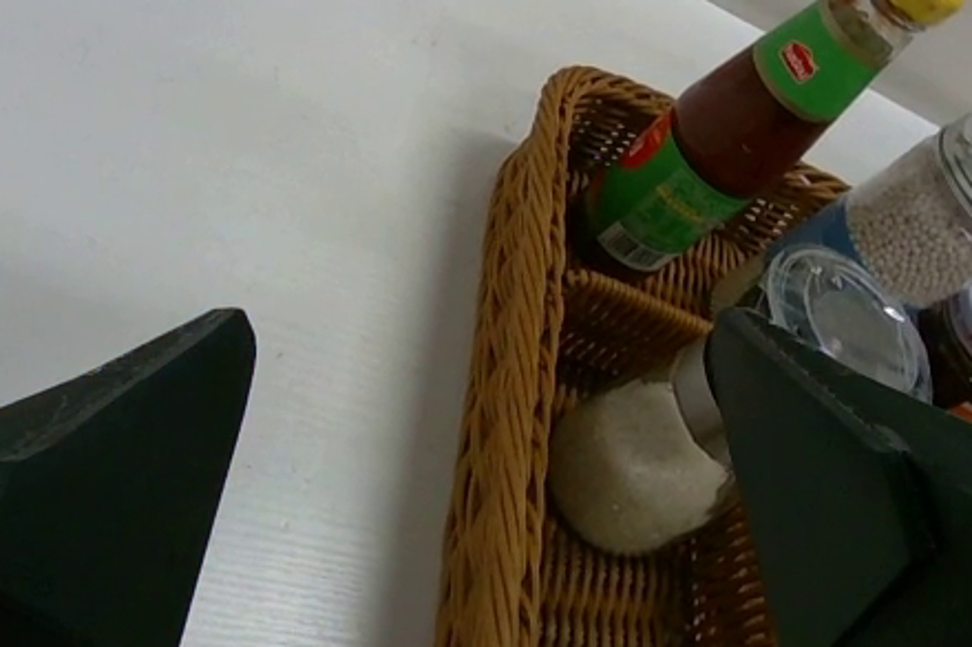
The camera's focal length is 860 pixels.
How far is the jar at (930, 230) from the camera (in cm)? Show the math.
Real span ≈ 5.4 cm
Edge pixels: (889, 169), (966, 284)
Apparent span = √((966 - 889)² + (284 - 169)²) = 138 px
Depth = focal length × real span / apparent span = 860 × 5.4 / 138 = 33.7 cm
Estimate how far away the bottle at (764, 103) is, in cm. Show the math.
Real span ≈ 4.5 cm
Edge pixels: (725, 62), (807, 149)
Apparent span = √((807 - 725)² + (149 - 62)²) = 120 px
Depth = focal length × real span / apparent span = 860 × 4.5 / 120 = 32.2 cm
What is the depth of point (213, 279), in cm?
31.5
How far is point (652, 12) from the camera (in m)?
0.57
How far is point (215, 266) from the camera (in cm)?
31.9
